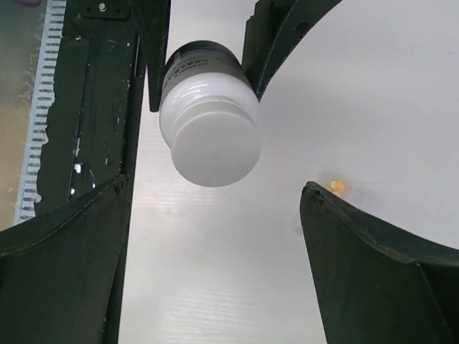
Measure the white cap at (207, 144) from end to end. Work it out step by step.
True size ≈ 3.7 cm
Endpoints: (172, 153), (257, 132)
Apparent size = √((257 - 172)² + (153 - 132)²) = 88 px
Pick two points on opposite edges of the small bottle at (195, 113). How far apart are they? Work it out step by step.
True size ≈ 4.7 cm
Endpoints: (160, 114), (259, 112)
Apparent size = √((259 - 160)² + (114 - 112)²) = 99 px
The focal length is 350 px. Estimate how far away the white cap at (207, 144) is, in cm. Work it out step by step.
Depth = focal length · true size / apparent size = 350 · 3.7 / 88 = 14.7 cm
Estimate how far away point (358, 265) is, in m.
0.09
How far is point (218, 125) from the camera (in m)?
0.14
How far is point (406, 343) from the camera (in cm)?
6.8
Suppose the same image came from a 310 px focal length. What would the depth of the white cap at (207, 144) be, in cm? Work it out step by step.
Depth = focal length · true size / apparent size = 310 · 3.7 / 88 = 13.0 cm
